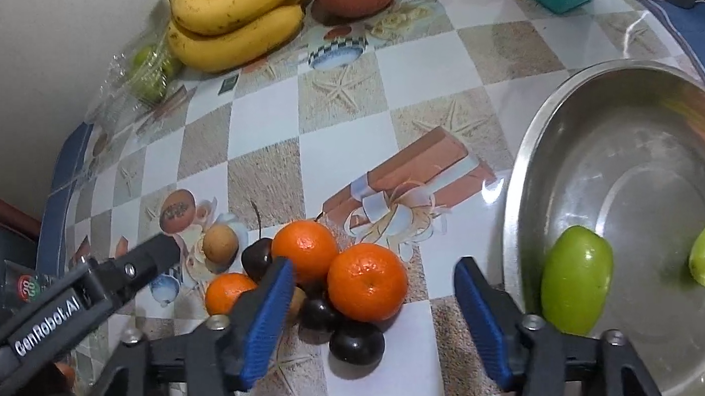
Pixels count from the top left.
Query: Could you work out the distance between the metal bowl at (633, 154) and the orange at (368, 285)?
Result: 18.3 cm
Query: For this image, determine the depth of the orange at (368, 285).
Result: 13.6 cm
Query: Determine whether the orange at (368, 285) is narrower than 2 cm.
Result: nope
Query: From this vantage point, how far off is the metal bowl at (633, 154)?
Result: 14.5 cm
